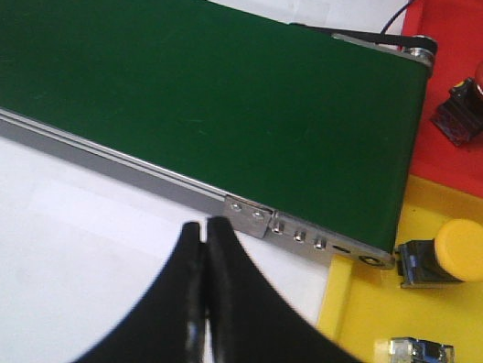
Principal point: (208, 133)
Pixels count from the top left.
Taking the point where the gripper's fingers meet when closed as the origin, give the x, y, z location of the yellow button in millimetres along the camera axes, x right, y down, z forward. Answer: (154, 37, 154)
